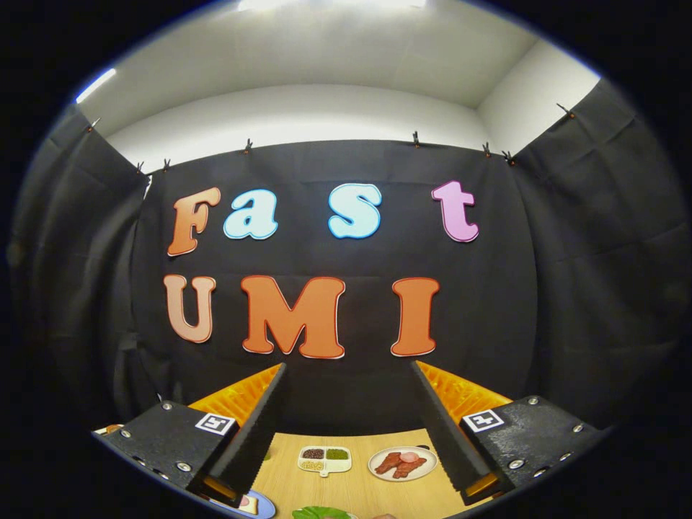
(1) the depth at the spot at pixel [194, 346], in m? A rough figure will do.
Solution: 0.75 m
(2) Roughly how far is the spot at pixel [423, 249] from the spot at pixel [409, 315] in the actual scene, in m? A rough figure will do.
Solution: 0.26 m
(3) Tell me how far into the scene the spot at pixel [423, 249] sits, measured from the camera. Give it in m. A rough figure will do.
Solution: 0.77 m
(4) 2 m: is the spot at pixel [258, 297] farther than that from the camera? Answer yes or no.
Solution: No
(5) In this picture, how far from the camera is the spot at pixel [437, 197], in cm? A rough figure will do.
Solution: 82 cm
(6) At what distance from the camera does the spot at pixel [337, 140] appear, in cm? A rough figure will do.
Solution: 94 cm
